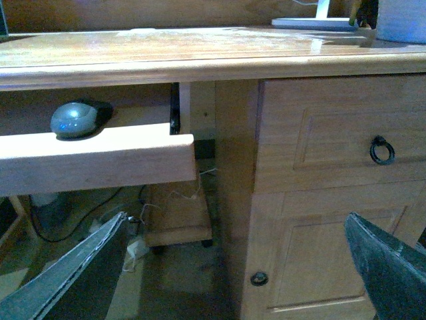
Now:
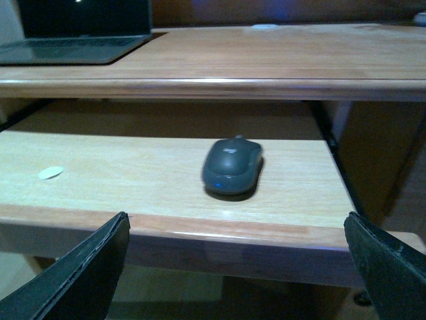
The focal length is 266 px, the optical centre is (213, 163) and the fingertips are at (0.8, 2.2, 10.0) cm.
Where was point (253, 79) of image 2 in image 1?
[80, 65]
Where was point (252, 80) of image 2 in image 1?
[79, 66]
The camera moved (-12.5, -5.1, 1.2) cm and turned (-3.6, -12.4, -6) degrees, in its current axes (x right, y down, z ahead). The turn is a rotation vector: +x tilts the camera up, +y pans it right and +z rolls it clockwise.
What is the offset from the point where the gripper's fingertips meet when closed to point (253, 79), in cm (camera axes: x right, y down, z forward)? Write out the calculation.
Same point in image 1: (80, 65)
Lens distortion: small
Corrected for the turn = (80, 65) rotated by (3.6, 12.4, 6) degrees = (154, 44)
Shift in x = 154 − 253 = -99 px
Pixels from centre = 154 − 213 = -59 px
Depth = (focal length × move right − pixels from centre × move ahead) ÷ shift = (266 × (-12.5) − (-59) × 1.2) ÷ (-99) = (-3325 − (-70.8)) ÷ (-99) = -3254.2 ÷ (-99) = 32.9 cm
Right of the camera = (x − centre x) × depth ÷ focal length = (253 − 213) × 32.9 ÷ 266 = 4.9 cm
Down from the camera = (y − centre y) × depth ÷ focal length = (79 − 163) × 32.9 ÷ 266 = -10.4 cm
From the fingertips = (right, down, depth) − fingertips = (4.9, -10.4, 32.9) − (0.8, 2.2, 10.0) = (4.1, -12.6, 22.9) cm
Between the fingers? no
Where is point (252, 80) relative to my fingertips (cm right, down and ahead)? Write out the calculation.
Same point in image 1: (79, 66)
Lens distortion: small
Corrected for the turn = (79, 66) rotated by (3.6, 12.4, 6) degrees = (153, 45)
Shift in x = 153 − 252 = -99 px
Pixels from centre = 153 − 213 = -60 px
Depth = (focal length × move right − pixels from centre × move ahead) ÷ shift = (266 × (-12.5) − (-60) × 1.2) ÷ (-99) = (-3325 − (-72)) ÷ (-99) = -3253 ÷ (-99) = 32.9 cm
Right of the camera = (x − centre x) × depth ÷ focal length = (252 − 213) × 32.9 ÷ 266 = 4.8 cm
Down from the camera = (y − centre y) × depth ÷ focal length = (80 − 163) × 32.9 ÷ 266 = -10.3 cm
From the fingertips = (right, down, depth) − fingertips = (4.8, -10.3, 32.9) − (0.8, 2.2, 10.0) = (4.0, -12.5, 22.9) cm
Between the fingers? no
